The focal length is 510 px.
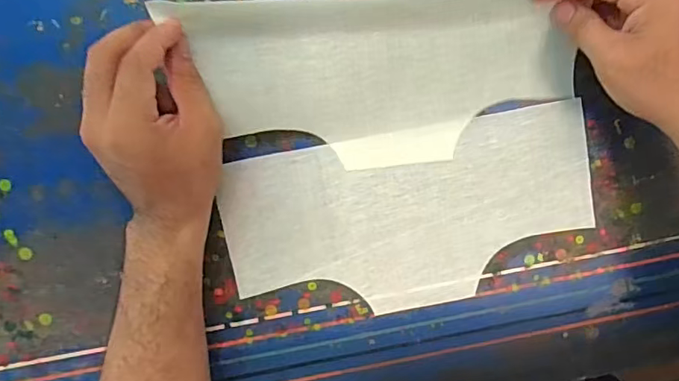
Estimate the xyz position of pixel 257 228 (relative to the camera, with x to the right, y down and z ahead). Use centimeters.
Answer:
(-6.6, 3.2, 43.1)

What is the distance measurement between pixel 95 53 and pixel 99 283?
196mm

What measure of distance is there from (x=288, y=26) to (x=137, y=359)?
0.260m

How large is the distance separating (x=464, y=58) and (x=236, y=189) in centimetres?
21.1

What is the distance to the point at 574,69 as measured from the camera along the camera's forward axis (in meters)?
0.399

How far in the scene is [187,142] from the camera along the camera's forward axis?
360 millimetres

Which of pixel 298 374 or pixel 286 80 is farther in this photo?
pixel 298 374

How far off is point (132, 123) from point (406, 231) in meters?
0.220

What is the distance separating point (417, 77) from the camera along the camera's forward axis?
0.399m

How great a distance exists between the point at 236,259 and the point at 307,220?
0.218 feet

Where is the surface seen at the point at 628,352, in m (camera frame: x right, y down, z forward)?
(0.266, 0.149, 0.434)

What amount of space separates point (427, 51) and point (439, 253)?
0.167m

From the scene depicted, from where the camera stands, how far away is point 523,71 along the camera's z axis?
1.293ft

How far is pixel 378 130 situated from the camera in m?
0.413

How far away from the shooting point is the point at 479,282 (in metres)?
0.427

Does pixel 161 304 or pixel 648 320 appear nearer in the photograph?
pixel 161 304

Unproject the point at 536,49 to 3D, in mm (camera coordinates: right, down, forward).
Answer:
(155, -111, 387)

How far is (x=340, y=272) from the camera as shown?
433 millimetres

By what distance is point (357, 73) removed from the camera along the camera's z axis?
40.0cm

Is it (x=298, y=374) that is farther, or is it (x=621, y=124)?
(x=298, y=374)

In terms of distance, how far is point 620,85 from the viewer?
0.328 meters
